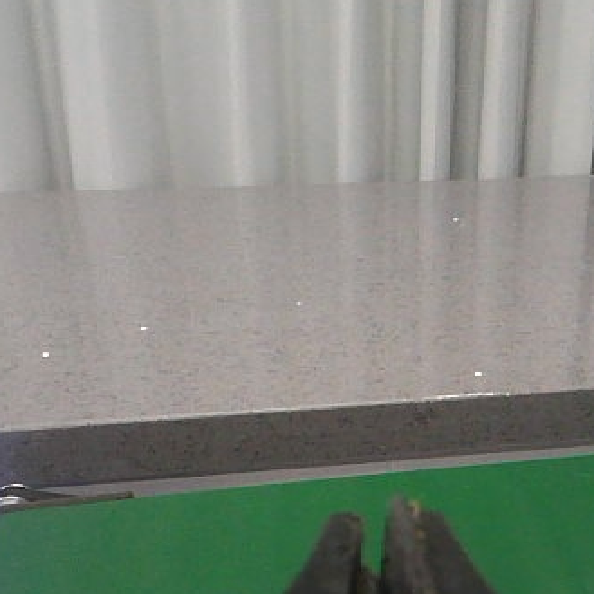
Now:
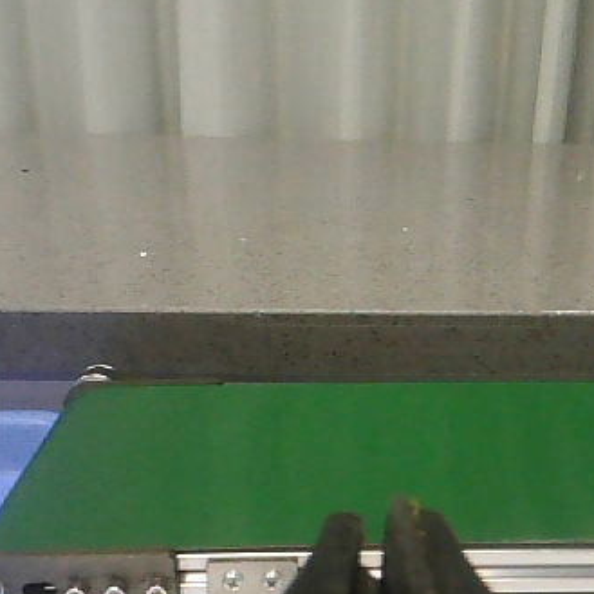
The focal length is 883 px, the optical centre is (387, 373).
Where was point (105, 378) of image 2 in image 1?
[19, 499]
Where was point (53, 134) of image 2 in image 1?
out of view
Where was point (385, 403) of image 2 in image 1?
[285, 506]
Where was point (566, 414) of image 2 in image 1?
[447, 503]
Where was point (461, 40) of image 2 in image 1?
[344, 88]
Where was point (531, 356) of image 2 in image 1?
[418, 437]
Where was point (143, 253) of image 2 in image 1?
[45, 354]
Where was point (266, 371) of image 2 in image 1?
[174, 471]
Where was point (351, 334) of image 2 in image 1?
[251, 432]
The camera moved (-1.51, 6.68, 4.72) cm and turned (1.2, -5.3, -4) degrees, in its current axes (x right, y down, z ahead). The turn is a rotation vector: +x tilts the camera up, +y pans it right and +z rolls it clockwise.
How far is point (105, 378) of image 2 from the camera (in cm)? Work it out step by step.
In image 1: (19, 499)
Lens distortion: small
Corrected for the turn = (19, 499) rotated by (-1.2, 5.3, 4) degrees = (102, 491)
Shift in y = 491 - 378 = 113 px
Pixels from centre = 491 - 373 = 118 px
Depth = (focal length · move down - pixels from centre · move ahead) / shift = (883 · 6.68 - 118 · 4.72) / 113 = (5898.44 - 556.96) / 113 = 5341.48 / 113 = 47.3 cm
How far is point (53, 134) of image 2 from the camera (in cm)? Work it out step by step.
In image 1: out of view, so can't triangulate
Estimated depth ≈ 107.2 cm
